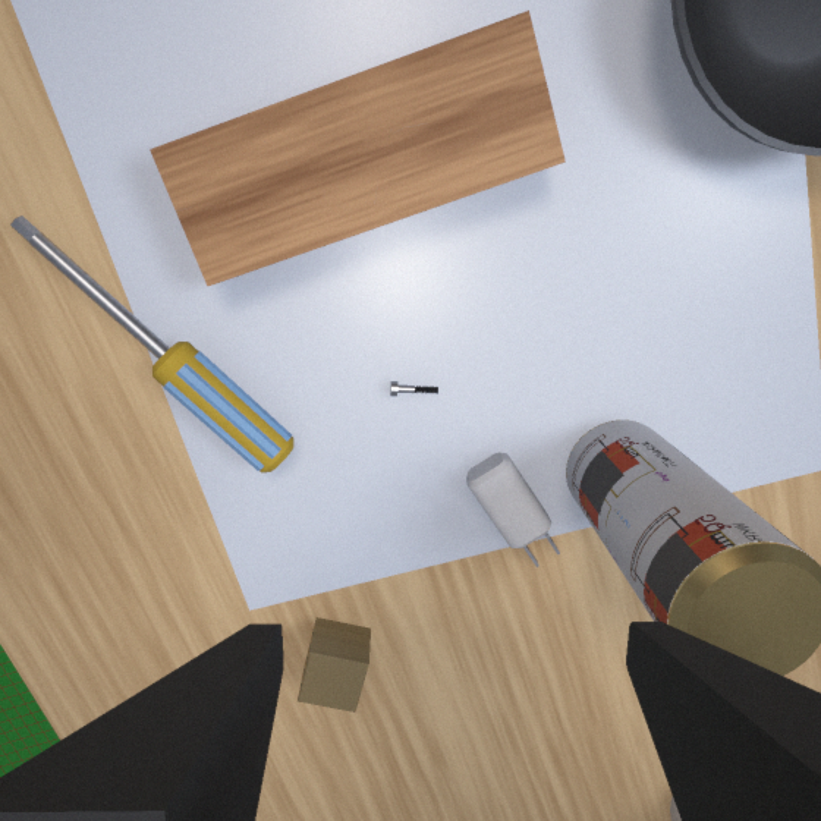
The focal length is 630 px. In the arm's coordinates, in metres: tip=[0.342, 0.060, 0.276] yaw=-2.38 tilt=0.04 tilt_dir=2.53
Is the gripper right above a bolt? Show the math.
Bolt: pixel (411, 389)
Where the gripper would land: (417, 374)
Offset right in the picture ≈ -0.003 m
Offset up in the picture ≈ -0.005 m
Picture right, in the arm's axes = (cos(yaw), sin(yaw)) = (cos(-2.38), sin(-2.38)) = (-0.724, -0.690)
Picture up, in the arm's axes = (-sin(yaw), cos(yaw)) = (0.690, -0.724)
Move = offset right · picture right + offset up · picture up = -0.003 · (-0.724, -0.690) + (-0.005) · (0.690, -0.724) = (-0.001, 0.006) m
New position = tip + move = (0.342, 0.060) + (-0.001, 0.006) = (0.341, 0.066) m
Distance to move = √((-0.001)² + 0.006²) = 0.006 m
Lined up (within 0.02 m)? 0.006 < 0.02, so yes
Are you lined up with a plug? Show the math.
Plug: pixel (509, 502)
Where the gripper would land: (417, 374)
Offset right in the picture ≈ 0.045 m
Offset up in the picture ≈ -0.059 m
Picture right, in the arm's axes = (cos(yaw), sin(yaw)) = (cos(-2.38), sin(-2.38)) = (-0.724, -0.690)
Picture up, in the arm's axes = (-sin(yaw), cos(yaw)) = (0.690, -0.724)
Move = offset right · picture right + offset up · picture up = 0.045 · (-0.724, -0.690) + (-0.059) · (0.690, -0.724) = (-0.073, 0.012) m
New position = tip + move = (0.342, 0.060) + (-0.073, 0.012) = (0.269, 0.072) m
Distance to move = √((-0.073)² + 0.012²) = 0.074 m
Lined up (within 0.02 m)? 0.074 ≥ 0.02, so no
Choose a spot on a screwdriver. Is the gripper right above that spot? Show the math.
Screwdriver: pixel (183, 371)
Where the gripper would land: (417, 374)
Offset right in the picture ≈ -0.106 m
Offset up in the picture ≈ 0.007 m
Picture right, in the arm's axes = (cos(yaw), sin(yaw)) = (cos(-2.38), sin(-2.38)) = (-0.724, -0.690)
Picture up, in the arm's axes = (-sin(yaw), cos(yaw)) = (0.690, -0.724)
Move = offset right · picture right + offset up · picture up = -0.106 · (-0.724, -0.690) + 0.007 · (0.690, -0.724) = (0.082, 0.068) m
New position = tip + move = (0.342, 0.060) + (0.082, 0.068) = (0.424, 0.128) m
Distance to move = √(0.082² + 0.068²) = 0.107 m
Lined up (within 0.02 m)? 0.107 ≥ 0.02, so no
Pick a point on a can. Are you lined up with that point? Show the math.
Can: pixel (697, 547)
Where the gripper would land: (417, 374)
Offset right in the picture ≈ 0.086 m
Offset up in the picture ≈ -0.028 m
Picture right, in the arm's axes = (cos(yaw), sin(yaw)) = (cos(-2.38), sin(-2.38)) = (-0.724, -0.690)
Picture up, in the arm's axes = (-sin(yaw), cos(yaw)) = (0.690, -0.724)
Move = offset right · picture right + offset up · picture up = 0.086 · (-0.724, -0.690) + (-0.028) · (0.690, -0.724) = (-0.082, -0.039) m
New position = tip + move = (0.342, 0.060) + (-0.082, -0.039) = (0.260, 0.021) m
Distance to move = √((-0.082)² + (-0.039)²) = 0.091 m
Lined up (within 0.02 m)? 0.091 ≥ 0.02, so no
